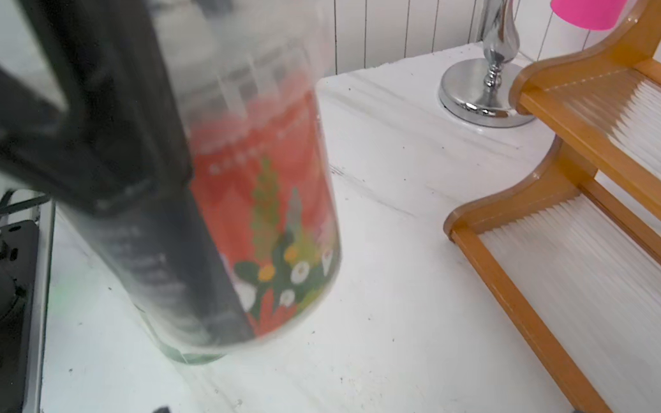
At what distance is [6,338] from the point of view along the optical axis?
14.85 inches

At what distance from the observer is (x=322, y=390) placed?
1.120 ft

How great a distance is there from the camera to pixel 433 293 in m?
0.39

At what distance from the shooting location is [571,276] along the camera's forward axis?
393 mm

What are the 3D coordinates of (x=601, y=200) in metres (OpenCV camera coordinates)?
(0.301, -0.007, 0.448)

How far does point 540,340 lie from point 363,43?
1.812 feet

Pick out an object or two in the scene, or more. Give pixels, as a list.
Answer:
- seed container (263, 183)

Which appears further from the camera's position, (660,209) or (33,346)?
(33,346)

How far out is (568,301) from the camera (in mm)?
376

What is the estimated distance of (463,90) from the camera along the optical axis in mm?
600

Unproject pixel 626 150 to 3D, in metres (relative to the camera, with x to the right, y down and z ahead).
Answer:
(0.209, -0.037, 0.283)

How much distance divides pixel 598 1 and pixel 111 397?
61.7 centimetres

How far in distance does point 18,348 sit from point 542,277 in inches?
17.92

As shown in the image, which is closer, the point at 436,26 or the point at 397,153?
the point at 397,153

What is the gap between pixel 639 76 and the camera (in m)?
0.34

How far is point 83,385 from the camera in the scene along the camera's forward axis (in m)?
0.36

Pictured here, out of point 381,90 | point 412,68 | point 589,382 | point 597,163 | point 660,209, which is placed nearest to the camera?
point 660,209

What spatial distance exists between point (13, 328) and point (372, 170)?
1.193 ft
